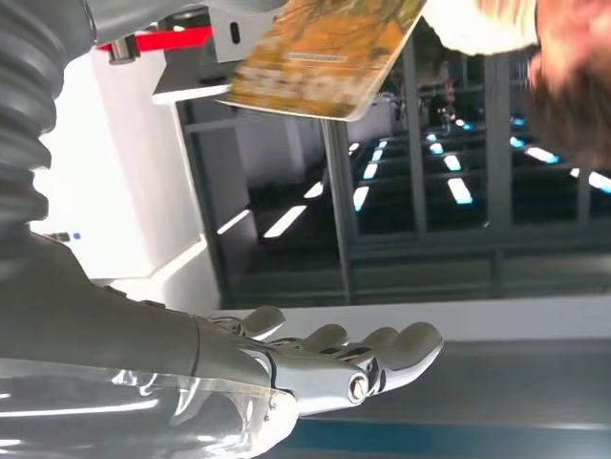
what is distance of point (345, 130) to the camera
I need it in metres. Reply in plain English.
Point (345, 130) is at a depth of 3.17 meters.
Next: depth of point (446, 165) minus depth of point (532, 388). I need it in metres. Reply in plain English.
Relative to the camera, point (446, 165) is deeper than point (532, 388) by 0.51 meters.
Find the distance between point (478, 105) and the camera. I need it in metres. Reply in plain English.
The estimated depth of point (478, 105) from the camera is 2.89 meters.
distance from point (404, 313) to point (345, 130) (metres)? Reply in plain English.
Measured point to point, point (404, 313) and point (345, 130) are 1.45 meters apart.
I need to know: is point (365, 133) over 5 meters from the camera? Reply YES or NO.
NO
